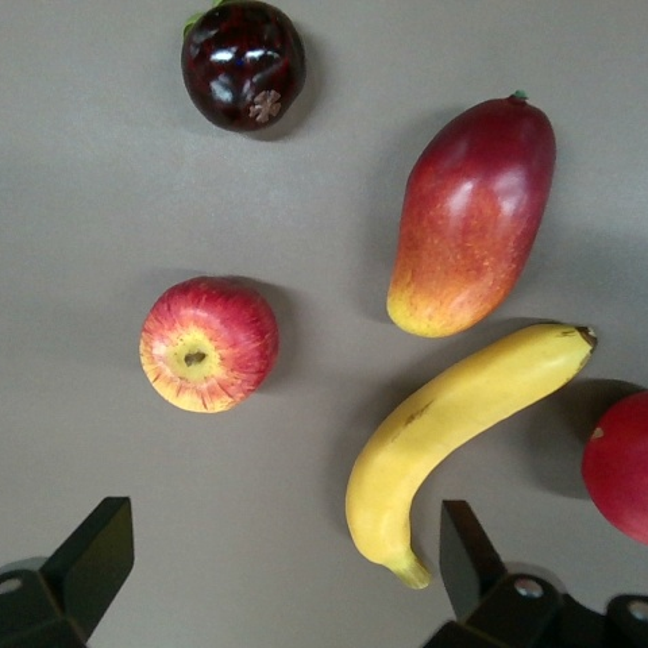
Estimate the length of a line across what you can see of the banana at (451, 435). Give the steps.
Physical size: about 16.8 cm
Edge pixels: (366, 556), (531, 325)
Apparent size = sqrt((531 - 366)^2 + (556 - 325)^2) = 284 px
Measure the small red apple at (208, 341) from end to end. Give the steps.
Physical size: about 7.4 cm
Edge pixels: (158, 392), (259, 292)
Apparent size = sqrt((259 - 158)^2 + (392 - 292)^2) = 142 px
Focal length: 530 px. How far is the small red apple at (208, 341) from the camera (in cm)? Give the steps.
Distance from the camera = focal length * physical size / apparent size = 530 * 7.4 / 142 = 27.6 cm
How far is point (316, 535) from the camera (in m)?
0.351
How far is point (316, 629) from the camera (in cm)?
36.9
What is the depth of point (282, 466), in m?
0.343
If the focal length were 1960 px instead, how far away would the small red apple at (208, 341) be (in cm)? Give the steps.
Distance from the camera = focal length * physical size / apparent size = 1960 * 7.4 / 142 = 102.1 cm
